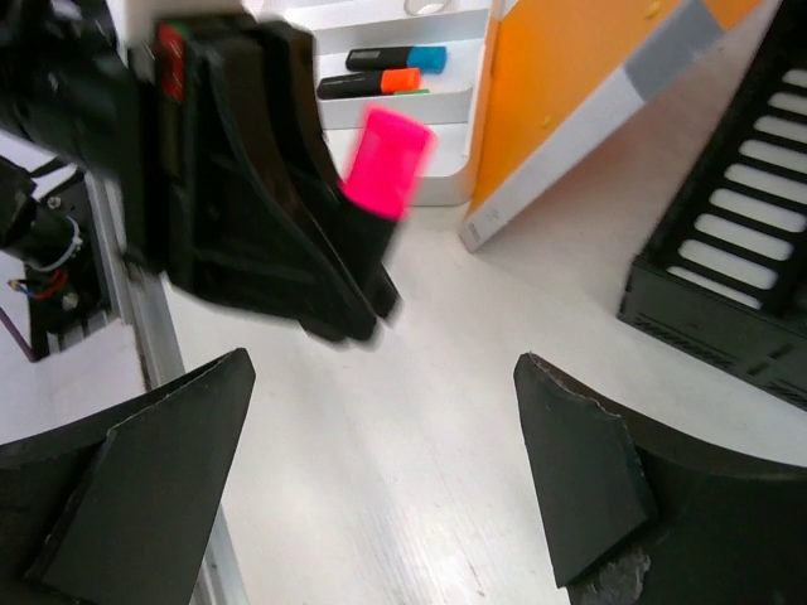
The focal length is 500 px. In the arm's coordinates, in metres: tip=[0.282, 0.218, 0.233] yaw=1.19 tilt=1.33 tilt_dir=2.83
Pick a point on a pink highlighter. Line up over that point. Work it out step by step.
Pink highlighter: pixel (394, 148)
Where the gripper would land: (479, 462)
Gap right in the picture ~ 0.006 m (as if seen from straight overhead; perspective puts the point's pixel left of the landing spot)
Gap up in the picture ~ 0.073 m
Picture right, in the arm's axes = (cos(yaw), sin(yaw)) = (cos(1.19), sin(1.19)) = (0.372, 0.928)
Picture up, in the arm's axes = (-sin(yaw), cos(yaw)) = (-0.928, 0.372)
Move = gap right * picture right + gap up * picture up = 0.006 * (0.372, 0.928) + 0.073 * (-0.928, 0.372) = (-0.066, 0.033) m
Goal = tip + move = (0.282, 0.218) + (-0.066, 0.033) = (0.216, 0.251) m
Length of the move = sqrt((-0.066)**2 + 0.033**2) = 0.074 m
Already lined up (within 0.02 m)? 0.074 >= 0.02, so no
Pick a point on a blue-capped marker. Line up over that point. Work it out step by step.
Blue-capped marker: pixel (430, 59)
Where the gripper would land: (479, 462)
Gap right in the picture ~ -0.022 m
Gap up in the picture ~ 0.361 m
Picture right, in the arm's axes = (cos(yaw), sin(yaw)) = (cos(1.19), sin(1.19)) = (0.372, 0.928)
Picture up, in the arm's axes = (-sin(yaw), cos(yaw)) = (-0.928, 0.372)
Move = gap right * picture right + gap up * picture up = -0.022 * (0.372, 0.928) + 0.361 * (-0.928, 0.372) = (-0.343, 0.114) m
Goal = tip + move = (0.282, 0.218) + (-0.343, 0.114) = (-0.061, 0.332) m
Length of the move = sqrt((-0.343)**2 + 0.114**2) = 0.361 m
Already lined up (within 0.02 m)? 0.361 >= 0.02, so no
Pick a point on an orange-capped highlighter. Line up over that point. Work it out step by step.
Orange-capped highlighter: pixel (391, 81)
Where the gripper would land: (479, 462)
Gap right in the picture ~ -0.059 m
Gap up in the picture ~ 0.345 m
Picture right, in the arm's axes = (cos(yaw), sin(yaw)) = (cos(1.19), sin(1.19)) = (0.372, 0.928)
Picture up, in the arm's axes = (-sin(yaw), cos(yaw)) = (-0.928, 0.372)
Move = gap right * picture right + gap up * picture up = -0.059 * (0.372, 0.928) + 0.345 * (-0.928, 0.372) = (-0.342, 0.074) m
Goal = tip + move = (0.282, 0.218) + (-0.342, 0.074) = (-0.060, 0.292) m
Length of the move = sqrt((-0.342)**2 + 0.074**2) = 0.350 m
Already lined up (within 0.02 m)? 0.350 >= 0.02, so no
